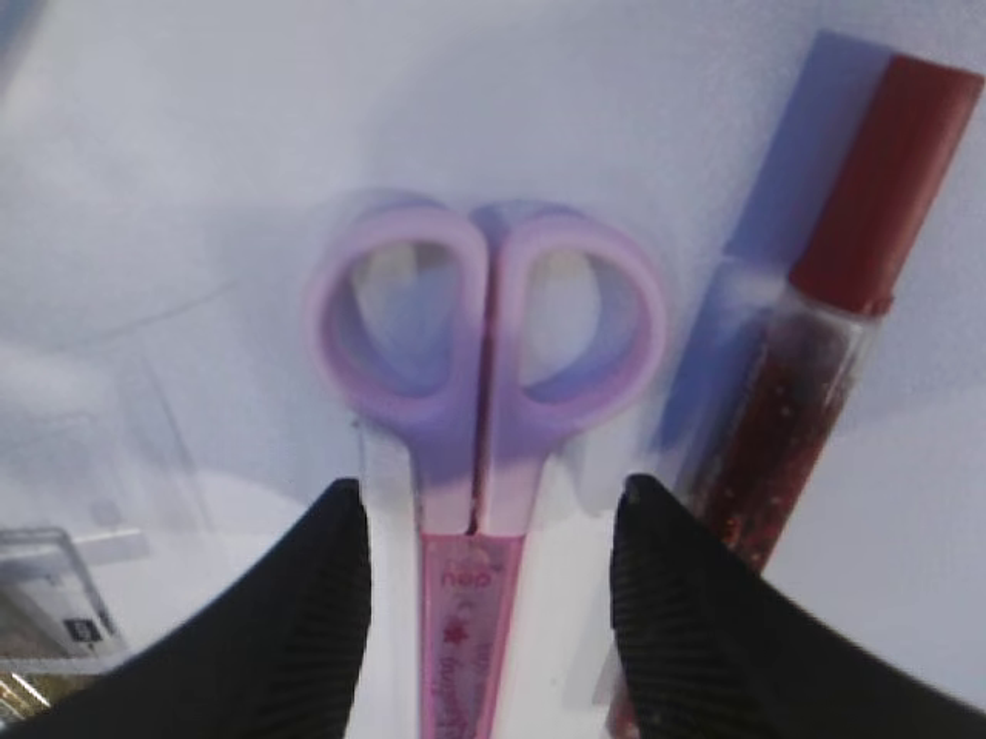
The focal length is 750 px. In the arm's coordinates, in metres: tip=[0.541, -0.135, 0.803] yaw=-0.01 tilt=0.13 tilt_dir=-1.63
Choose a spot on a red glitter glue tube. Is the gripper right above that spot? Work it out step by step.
Red glitter glue tube: pixel (840, 325)
Going straight down, the gripper lands at: (488, 497)
Gap right in the image ≈ 0.048 m
Gap up in the image ≈ 0.032 m
Image right, in the arm's axes = (cos(yaw), sin(yaw)) = (cos(-0.01), sin(-0.01)) = (1.000, -0.010)
Image up, in the arm's axes = (-sin(yaw), cos(yaw)) = (0.010, 1.000)
Move = gap right × image right + gap up × image up = 0.048 × (1.000, -0.010) + 0.032 × (0.010, 1.000) = (0.048, 0.032) m
New position = tip + move = (0.541, -0.135) + (0.048, 0.032) = (0.589, -0.103) m
Length of the move = √(0.048² + 0.032²) = 0.058 m
Lined up (within 0.02 m)? 0.058 ≥ 0.02, so no
